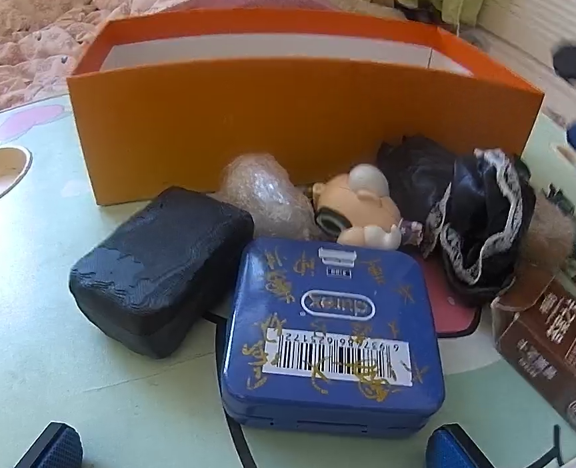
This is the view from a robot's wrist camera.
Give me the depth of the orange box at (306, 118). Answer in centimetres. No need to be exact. 18 centimetres
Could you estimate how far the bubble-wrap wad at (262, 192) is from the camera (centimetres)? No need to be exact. 15 centimetres
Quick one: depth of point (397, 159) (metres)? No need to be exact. 0.18 metres
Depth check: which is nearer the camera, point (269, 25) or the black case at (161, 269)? the black case at (161, 269)
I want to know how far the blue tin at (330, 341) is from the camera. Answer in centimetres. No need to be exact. 11 centimetres
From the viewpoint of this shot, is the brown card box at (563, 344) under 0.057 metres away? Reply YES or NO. NO
